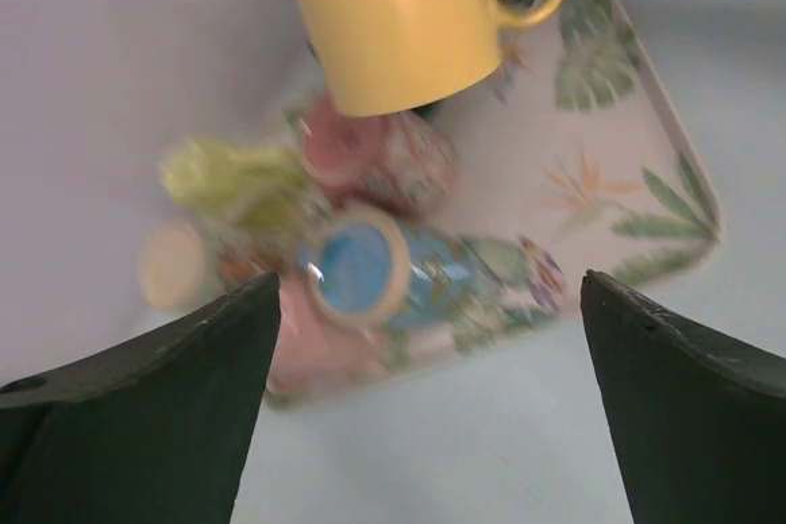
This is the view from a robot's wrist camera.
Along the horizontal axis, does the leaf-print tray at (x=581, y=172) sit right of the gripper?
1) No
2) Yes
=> 2
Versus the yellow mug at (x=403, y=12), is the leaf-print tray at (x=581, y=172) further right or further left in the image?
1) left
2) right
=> 2
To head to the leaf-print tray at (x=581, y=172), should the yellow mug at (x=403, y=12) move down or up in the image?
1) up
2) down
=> 2
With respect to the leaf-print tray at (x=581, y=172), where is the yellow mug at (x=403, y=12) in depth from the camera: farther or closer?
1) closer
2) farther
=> 1
